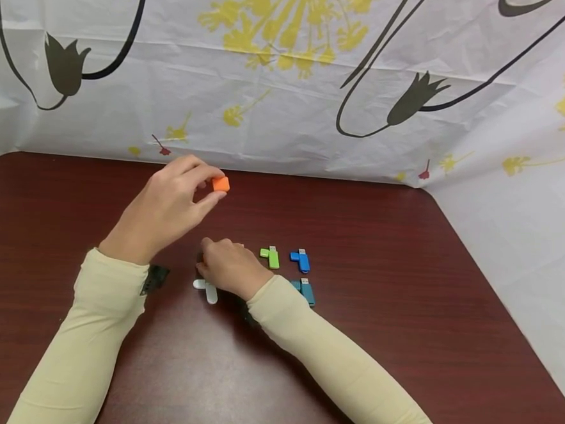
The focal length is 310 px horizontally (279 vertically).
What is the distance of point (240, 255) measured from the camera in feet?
1.414

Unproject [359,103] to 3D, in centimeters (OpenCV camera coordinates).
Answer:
(13.5, -21.7, 57.9)

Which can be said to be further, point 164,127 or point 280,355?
point 164,127

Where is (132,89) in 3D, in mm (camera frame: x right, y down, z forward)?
(-253, -232, 479)

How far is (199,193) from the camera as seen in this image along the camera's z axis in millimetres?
364

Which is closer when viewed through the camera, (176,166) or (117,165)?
(176,166)

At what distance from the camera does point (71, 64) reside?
41.7 centimetres

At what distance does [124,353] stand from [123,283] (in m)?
0.186

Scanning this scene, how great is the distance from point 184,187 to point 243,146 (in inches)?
13.83

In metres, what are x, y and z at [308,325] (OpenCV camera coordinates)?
(0.029, 0.151, 0.382)

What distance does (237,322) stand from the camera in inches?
18.13

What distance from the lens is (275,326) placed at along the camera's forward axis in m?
0.375

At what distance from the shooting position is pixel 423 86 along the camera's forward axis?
22.88 inches

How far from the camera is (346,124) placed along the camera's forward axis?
614 mm

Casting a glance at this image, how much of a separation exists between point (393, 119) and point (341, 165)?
0.139m

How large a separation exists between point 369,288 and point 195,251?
30.9cm

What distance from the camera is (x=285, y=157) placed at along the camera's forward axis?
2.213 ft

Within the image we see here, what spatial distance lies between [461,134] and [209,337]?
639mm

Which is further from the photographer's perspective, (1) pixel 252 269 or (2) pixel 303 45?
(2) pixel 303 45

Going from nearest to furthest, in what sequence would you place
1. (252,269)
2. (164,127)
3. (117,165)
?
(252,269) < (164,127) < (117,165)

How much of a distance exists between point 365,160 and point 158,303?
0.524m

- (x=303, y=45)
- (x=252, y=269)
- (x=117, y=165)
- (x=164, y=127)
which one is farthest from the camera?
(x=117, y=165)

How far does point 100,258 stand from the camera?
28.2cm
